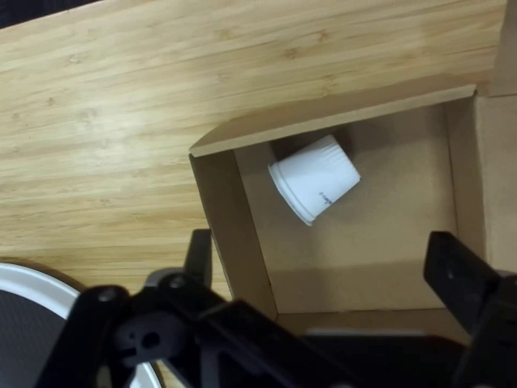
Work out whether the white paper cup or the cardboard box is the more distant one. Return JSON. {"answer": "cardboard box"}
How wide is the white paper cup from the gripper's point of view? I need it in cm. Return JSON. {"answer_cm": 4.7}
